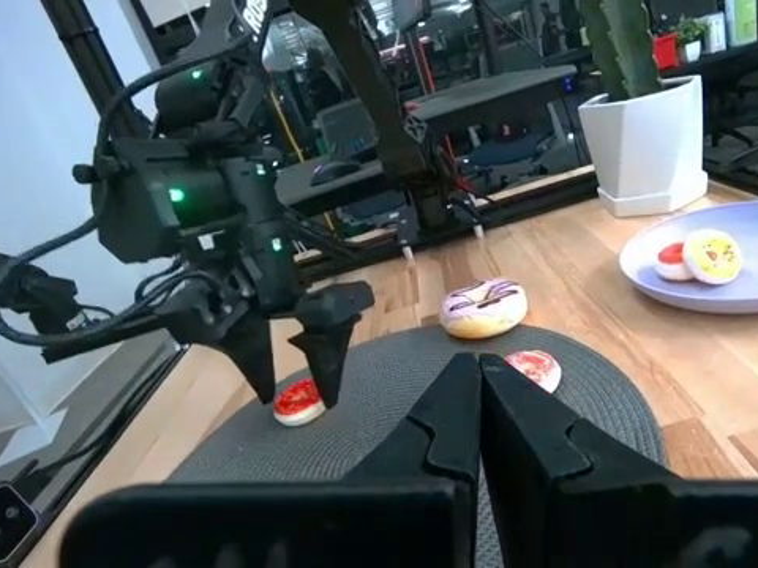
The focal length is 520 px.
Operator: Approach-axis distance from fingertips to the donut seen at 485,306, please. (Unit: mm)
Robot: In the gripper's forward direction, the gap from the tips to the donut seen at 485,306 measures 334 mm.
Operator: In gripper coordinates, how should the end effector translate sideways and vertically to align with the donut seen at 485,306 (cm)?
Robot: To line the gripper up with the donut seen at 485,306 in its own frame, it should move 3.5 cm to the right and 12.5 cm down.
